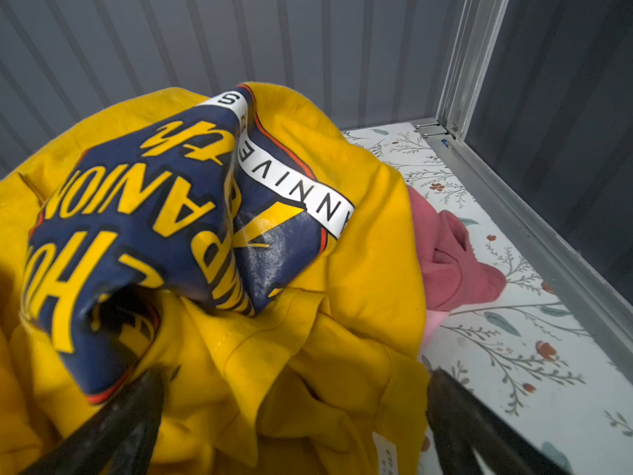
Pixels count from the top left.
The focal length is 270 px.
Distance from the claw tips to the yellow T-shirt at column 223, row 205 is estimated at 6 cm.
Counting only the direction the gripper points, the red cloth at column 461, row 281 is ahead of the jaw tips by 7 cm.
To bring the tool in line with the red cloth at column 461, row 281, nudge it right.
